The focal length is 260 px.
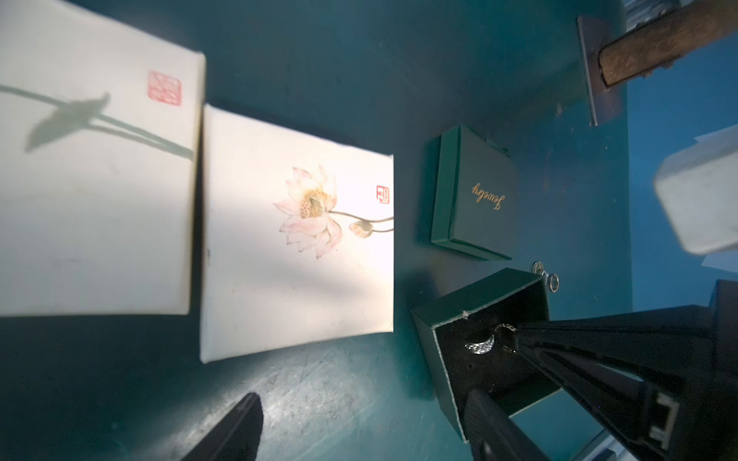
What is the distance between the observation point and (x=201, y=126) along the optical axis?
0.094 metres

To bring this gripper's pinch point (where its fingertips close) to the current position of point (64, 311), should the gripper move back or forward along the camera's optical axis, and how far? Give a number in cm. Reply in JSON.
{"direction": "back", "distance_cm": 2.3}

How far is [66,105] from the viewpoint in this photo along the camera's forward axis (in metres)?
0.074

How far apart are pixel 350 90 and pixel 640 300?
24.05 inches

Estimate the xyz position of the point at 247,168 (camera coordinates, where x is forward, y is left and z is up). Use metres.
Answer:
(0.099, 0.045, 0.027)

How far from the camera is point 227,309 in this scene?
9.3cm

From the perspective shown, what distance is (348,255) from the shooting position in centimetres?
12.1

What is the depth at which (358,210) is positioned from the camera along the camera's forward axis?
0.410 ft

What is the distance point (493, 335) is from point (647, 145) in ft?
1.811

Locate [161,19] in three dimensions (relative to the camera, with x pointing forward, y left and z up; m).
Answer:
(0.114, 0.090, 0.093)

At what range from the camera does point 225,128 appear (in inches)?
3.76

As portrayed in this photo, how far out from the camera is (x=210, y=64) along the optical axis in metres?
0.124

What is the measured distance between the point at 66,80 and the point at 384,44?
16.8 centimetres

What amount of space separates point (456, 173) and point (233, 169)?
0.147 metres

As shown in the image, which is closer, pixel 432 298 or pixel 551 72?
pixel 432 298

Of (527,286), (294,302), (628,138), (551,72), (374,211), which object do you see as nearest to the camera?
(294,302)

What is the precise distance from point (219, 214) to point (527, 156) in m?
0.304

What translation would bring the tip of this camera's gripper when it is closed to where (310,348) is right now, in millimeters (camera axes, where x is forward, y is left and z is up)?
(51, 31, -5)

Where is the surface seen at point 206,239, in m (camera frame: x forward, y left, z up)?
(0.091, 0.056, 0.002)

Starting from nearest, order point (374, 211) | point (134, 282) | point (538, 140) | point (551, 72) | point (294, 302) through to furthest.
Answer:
1. point (134, 282)
2. point (294, 302)
3. point (374, 211)
4. point (538, 140)
5. point (551, 72)

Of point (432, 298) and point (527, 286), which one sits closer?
point (527, 286)

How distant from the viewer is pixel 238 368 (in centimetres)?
12.7

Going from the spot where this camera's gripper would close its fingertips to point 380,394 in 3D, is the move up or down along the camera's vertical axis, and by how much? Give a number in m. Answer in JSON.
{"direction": "down", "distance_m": 0.043}

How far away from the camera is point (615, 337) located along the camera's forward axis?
121 millimetres

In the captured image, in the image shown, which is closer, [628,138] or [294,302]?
[294,302]

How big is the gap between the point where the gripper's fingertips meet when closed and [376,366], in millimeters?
79

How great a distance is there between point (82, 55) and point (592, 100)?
529mm
